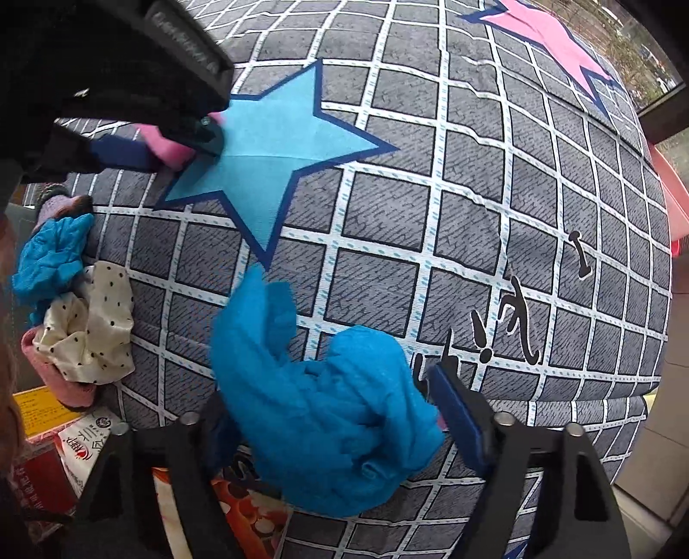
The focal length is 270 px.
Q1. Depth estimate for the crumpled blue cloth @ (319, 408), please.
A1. 3.1 inches

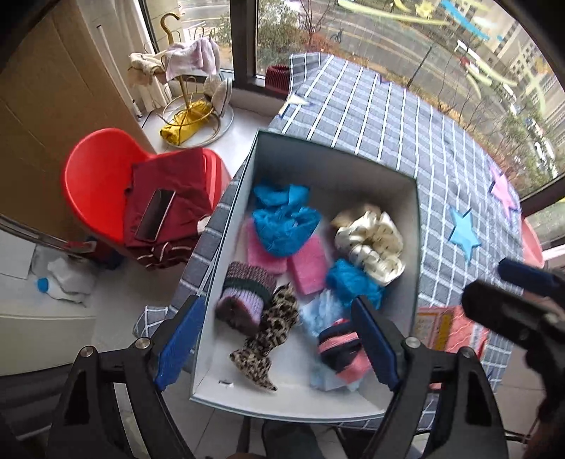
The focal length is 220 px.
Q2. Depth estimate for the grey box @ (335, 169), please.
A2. 10.0 inches

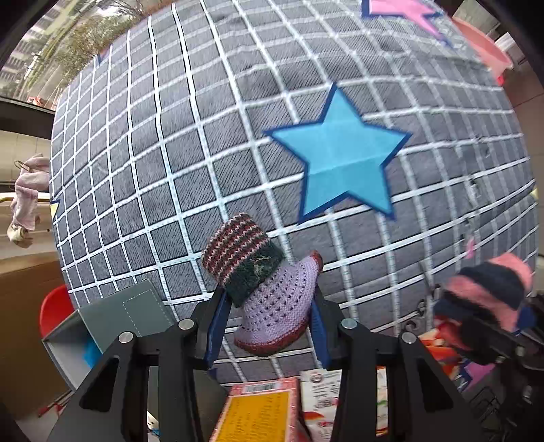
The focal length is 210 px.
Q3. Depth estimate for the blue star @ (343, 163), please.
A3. 6.4 inches

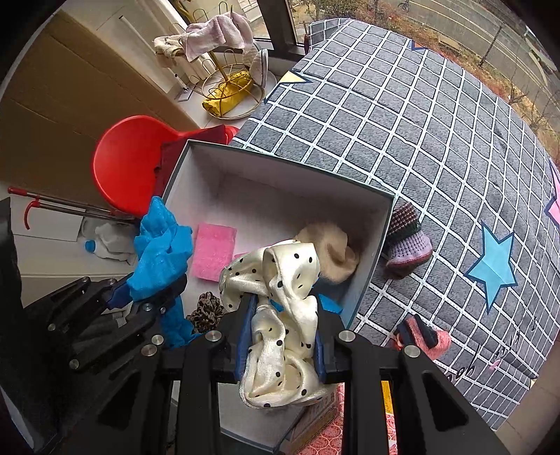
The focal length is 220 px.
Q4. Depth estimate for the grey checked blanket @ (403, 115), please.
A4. 9.5 inches

